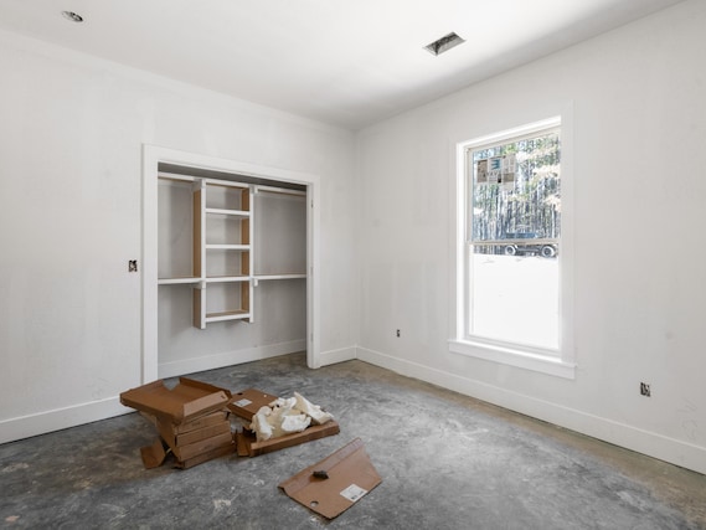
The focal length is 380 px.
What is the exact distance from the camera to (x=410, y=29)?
8.73 ft

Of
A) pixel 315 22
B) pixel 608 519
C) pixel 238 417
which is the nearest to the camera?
pixel 608 519

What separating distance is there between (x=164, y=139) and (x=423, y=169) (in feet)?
8.22

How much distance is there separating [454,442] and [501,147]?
252 cm

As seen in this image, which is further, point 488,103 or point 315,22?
point 488,103

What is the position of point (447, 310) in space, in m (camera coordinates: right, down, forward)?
(0.96, 0.46, 3.76)

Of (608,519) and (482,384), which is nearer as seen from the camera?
(608,519)

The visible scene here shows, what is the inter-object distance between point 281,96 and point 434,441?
3427 millimetres

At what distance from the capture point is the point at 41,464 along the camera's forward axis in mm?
2487

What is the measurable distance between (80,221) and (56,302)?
65 centimetres

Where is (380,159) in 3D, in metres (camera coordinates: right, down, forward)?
(0.34, -1.27, 4.52)

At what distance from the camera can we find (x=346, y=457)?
7.95 ft

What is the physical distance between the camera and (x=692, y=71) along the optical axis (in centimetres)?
225

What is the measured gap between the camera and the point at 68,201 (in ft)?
10.0

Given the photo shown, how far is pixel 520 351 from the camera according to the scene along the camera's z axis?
319 cm

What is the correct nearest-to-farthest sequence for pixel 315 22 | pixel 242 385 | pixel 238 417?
1. pixel 315 22
2. pixel 238 417
3. pixel 242 385

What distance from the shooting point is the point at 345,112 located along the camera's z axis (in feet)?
13.8

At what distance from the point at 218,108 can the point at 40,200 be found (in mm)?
1695

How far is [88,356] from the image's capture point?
3.12 metres

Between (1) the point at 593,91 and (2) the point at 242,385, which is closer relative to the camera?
(1) the point at 593,91

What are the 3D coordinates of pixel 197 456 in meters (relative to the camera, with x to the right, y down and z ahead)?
(-0.98, 1.21, 2.44)

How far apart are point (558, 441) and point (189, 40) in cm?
399

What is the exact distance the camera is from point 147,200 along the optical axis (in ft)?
11.1
